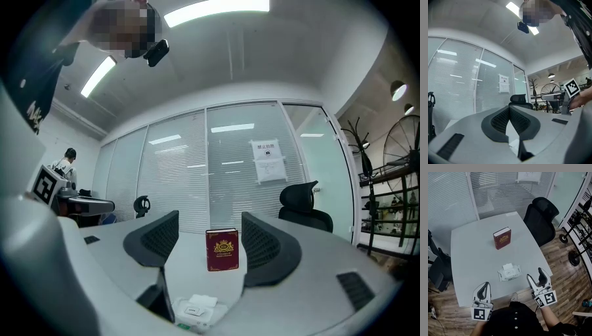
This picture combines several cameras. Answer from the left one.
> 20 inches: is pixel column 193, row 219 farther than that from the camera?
Yes.
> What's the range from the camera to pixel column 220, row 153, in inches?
43
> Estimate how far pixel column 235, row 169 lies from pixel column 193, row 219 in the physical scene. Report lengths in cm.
69
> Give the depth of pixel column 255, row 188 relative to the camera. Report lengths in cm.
92
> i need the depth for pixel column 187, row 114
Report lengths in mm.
1412
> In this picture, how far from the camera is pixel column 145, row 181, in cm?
122
